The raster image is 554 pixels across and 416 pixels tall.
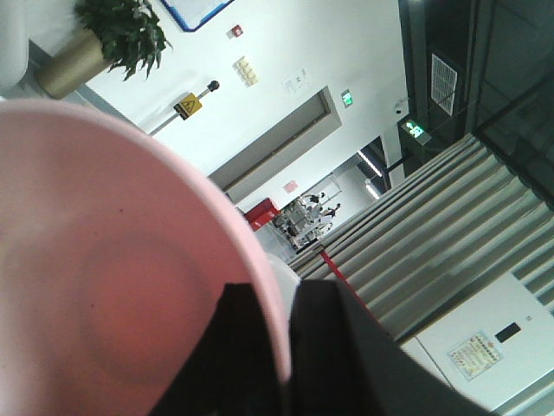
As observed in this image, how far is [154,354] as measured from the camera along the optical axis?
0.153 meters

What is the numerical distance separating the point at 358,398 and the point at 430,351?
9.720 feet

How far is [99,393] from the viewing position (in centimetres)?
15.4

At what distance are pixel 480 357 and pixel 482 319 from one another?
0.227 meters

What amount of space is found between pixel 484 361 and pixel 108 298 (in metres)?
2.910

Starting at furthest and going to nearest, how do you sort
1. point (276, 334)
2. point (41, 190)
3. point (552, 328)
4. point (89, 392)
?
1. point (552, 328)
2. point (89, 392)
3. point (41, 190)
4. point (276, 334)

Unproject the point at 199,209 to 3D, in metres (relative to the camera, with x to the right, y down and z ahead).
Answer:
(-0.023, 0.003, 0.131)

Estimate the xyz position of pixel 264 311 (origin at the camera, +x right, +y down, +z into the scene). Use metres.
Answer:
(-0.002, 0.024, 0.090)

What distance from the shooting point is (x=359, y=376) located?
0.242 ft

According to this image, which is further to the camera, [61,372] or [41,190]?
[61,372]

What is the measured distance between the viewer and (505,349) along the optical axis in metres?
2.562

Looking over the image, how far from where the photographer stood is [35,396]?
5.85 inches

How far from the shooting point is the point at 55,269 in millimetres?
154

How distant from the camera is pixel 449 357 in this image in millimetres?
2654

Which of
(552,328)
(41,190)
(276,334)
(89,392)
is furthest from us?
(552,328)

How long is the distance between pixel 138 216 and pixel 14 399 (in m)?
0.072

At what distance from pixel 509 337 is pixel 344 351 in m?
2.970

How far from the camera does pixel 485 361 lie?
2575 mm

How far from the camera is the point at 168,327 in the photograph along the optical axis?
15.3 centimetres

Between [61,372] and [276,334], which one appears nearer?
[276,334]

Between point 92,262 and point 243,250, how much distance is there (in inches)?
3.45

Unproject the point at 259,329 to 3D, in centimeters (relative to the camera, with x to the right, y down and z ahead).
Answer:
(-0.3, 2.8, 9.1)

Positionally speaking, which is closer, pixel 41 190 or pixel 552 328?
pixel 41 190
